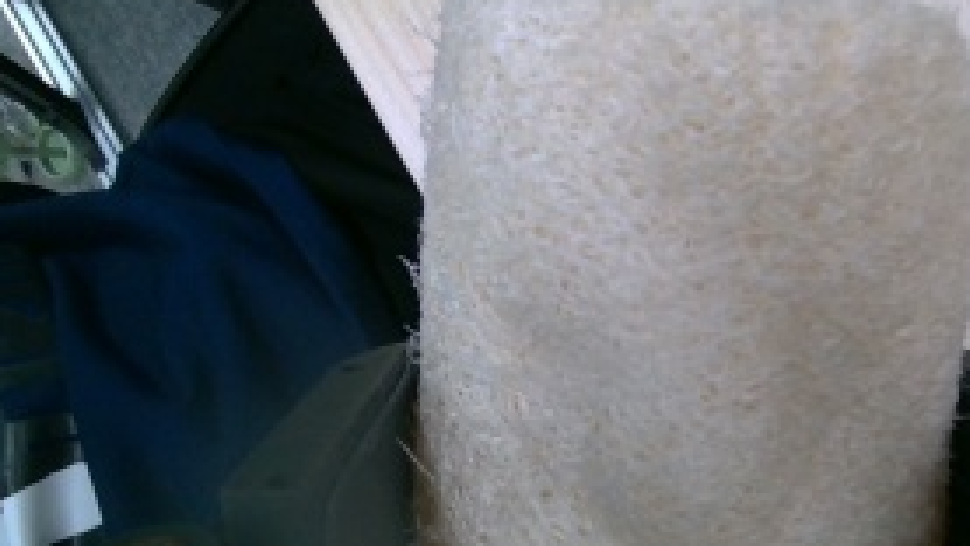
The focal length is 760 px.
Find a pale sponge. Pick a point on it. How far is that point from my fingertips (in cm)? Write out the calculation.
Where the fingertips would meet: pixel (661, 390), depth ≈ 11.2 cm
Pale sponge: pixel (702, 124), depth ≈ 6.4 cm
Ahead = object depth − fingertip depth = 6.4 − 11.2 = -4.8 cm
Right of the fingertips ≈ 0.0 cm
Down from the fingertips ≈ -2.5 cm
Straight-line distance = √(ahead² + right² + down²) = √((-4.8)² + 0.0² + (-2.5)²) = 5.4 cm
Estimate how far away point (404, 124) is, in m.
0.23
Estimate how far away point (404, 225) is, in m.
0.32
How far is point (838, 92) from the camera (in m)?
0.07
